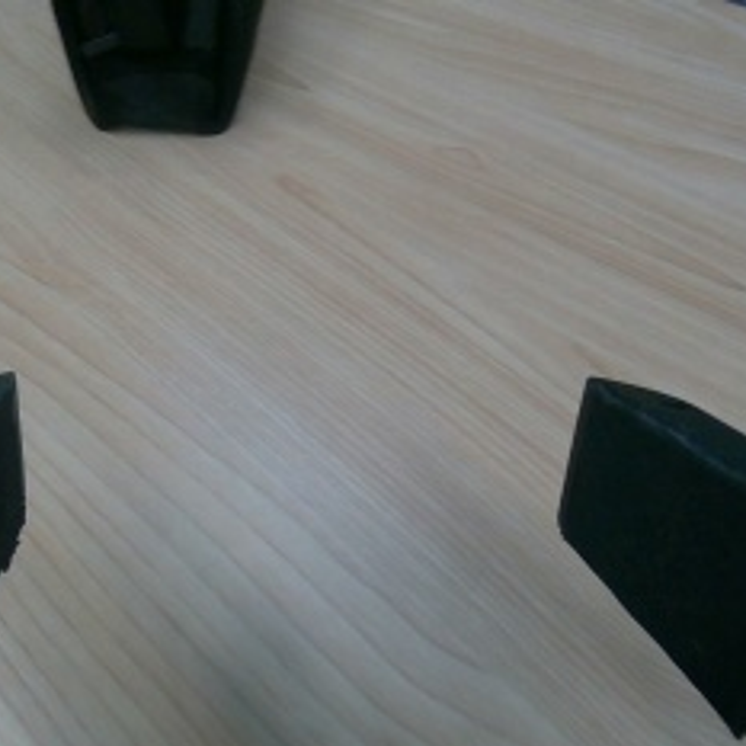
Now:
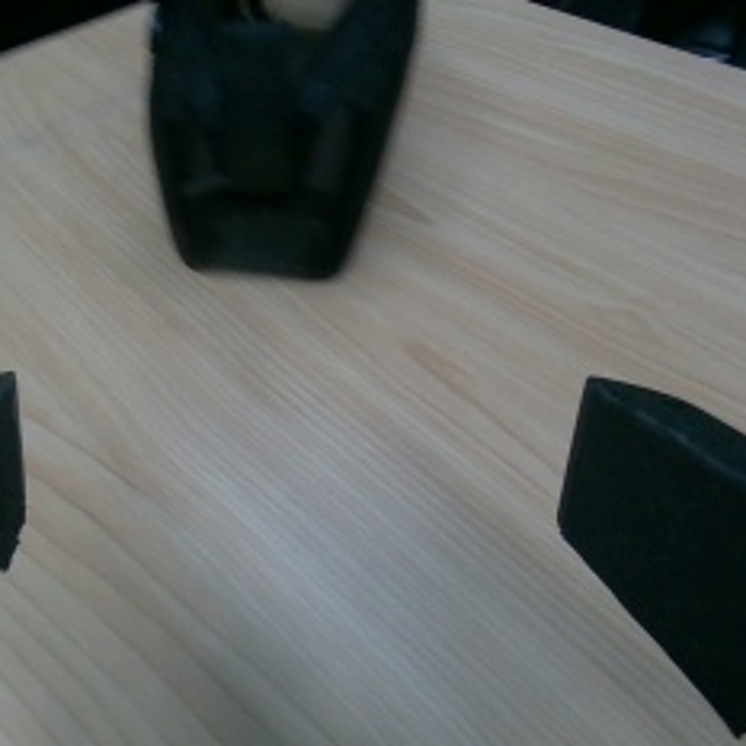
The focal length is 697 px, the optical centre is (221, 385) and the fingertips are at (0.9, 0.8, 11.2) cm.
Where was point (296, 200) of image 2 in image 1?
[180, 57]
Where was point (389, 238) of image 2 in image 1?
[269, 101]
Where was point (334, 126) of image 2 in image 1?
out of view
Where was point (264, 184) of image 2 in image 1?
[150, 40]
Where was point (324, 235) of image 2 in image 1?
[209, 92]
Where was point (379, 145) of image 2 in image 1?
[255, 13]
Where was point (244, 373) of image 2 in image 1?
[146, 207]
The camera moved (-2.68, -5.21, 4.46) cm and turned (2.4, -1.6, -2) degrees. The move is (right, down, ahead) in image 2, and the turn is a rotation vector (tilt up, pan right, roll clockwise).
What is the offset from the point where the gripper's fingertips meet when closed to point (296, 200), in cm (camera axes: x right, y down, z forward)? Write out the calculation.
In image 1: (180, 57)
Lens distortion: small
Corrected for the turn = (180, 57) rotated by (-2.4, 1.6, 2) degrees = (211, 91)
Shift in y = 91 − 200 = -109 px
Pixels from centre = 91 − 385 = -294 px
Depth = (focal length × move down − pixels from centre × move ahead) / shift = (697 × (-5.21) − (-294) × 4.46) / (-109) = (-3631.37 − (-1311.24)) / (-109) = -2320.13 / (-109) = 21.3 cm
Right of the camera = (x − centre x) × depth / focal length = (296 − 221) × 21.3 / 697 = 2.3 cm
Down from the camera = (y − centre y) × depth / focal length = (200 − 385) × 21.3 / 697 = -5.7 cm
From the fingertips = (right, down, depth) − fingertips = (2.3, -5.7, 21.3) − (0.9, 0.8, 11.2) = (1.4, -6.5, 10.1) cm
If I closed now, would that point be between the fingertips? no
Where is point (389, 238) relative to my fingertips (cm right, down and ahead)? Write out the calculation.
In image 1: (269, 101)
Lens distortion: small
Corrected for the turn = (269, 101) rotated by (-2.4, 1.6, 2) degrees = (297, 136)
Shift in y = 136 − 238 = -102 px
Pixels from centre = 136 − 385 = -249 px
Depth = (focal length × move down − pixels from centre × move ahead) / shift = (697 × (-5.21) − (-249) × 4.46) / (-102) = (-3631.37 − (-1110.54)) / (-102) = -2520.83 / (-102) = 24.7 cm
Right of the camera = (x − centre x) × depth / focal length = (389 − 221) × 24.7 / 697 = 6.0 cm
Down from the camera = (y − centre y) × depth / focal length = (238 − 385) × 24.7 / 697 = -5.2 cm
From the fingertips = (right, down, depth) − fingertips = (6.0, -5.2, 24.7) − (0.9, 0.8, 11.2) = (5.1, -6.0, 13.5) cm
If I closed now, would that point be between the fingertips? no
